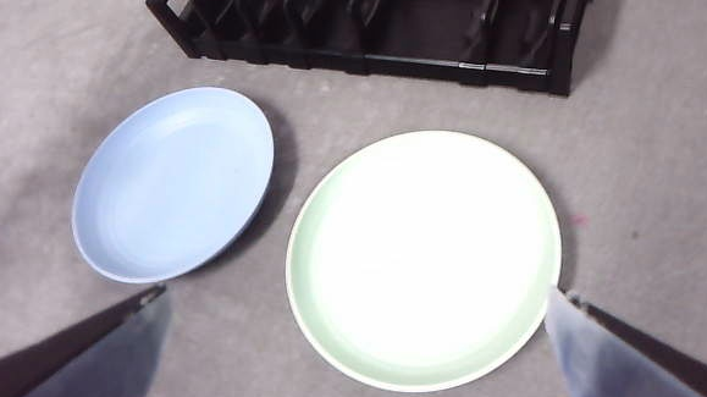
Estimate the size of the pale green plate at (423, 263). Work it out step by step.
True size ≈ 20.3 cm
Edges: (287, 260), (559, 260)
Size in the image = 559 - 287 = 272 px
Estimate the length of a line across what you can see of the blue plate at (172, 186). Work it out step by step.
True size ≈ 19.9 cm
Edges: (92, 266), (255, 103)
Size in the image = sqrt((255 - 92)^2 + (266 - 103)^2) = 231 px
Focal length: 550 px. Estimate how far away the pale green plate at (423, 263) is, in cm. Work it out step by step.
Depth = focal length * true size / size in the image = 550 * 20.3 / 272 = 41.0 cm
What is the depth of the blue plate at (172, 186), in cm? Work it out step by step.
Depth = focal length * true size / size in the image = 550 * 19.9 / 231 = 47.4 cm
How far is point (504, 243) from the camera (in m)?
0.406
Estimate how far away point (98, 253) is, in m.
0.489
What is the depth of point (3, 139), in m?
0.623
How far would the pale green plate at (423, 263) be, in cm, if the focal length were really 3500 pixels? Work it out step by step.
Depth = focal length * true size / size in the image = 3500 * 20.3 / 272 = 261.2 cm
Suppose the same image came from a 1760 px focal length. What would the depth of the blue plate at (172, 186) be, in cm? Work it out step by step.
Depth = focal length * true size / size in the image = 1760 * 19.9 / 231 = 151.6 cm
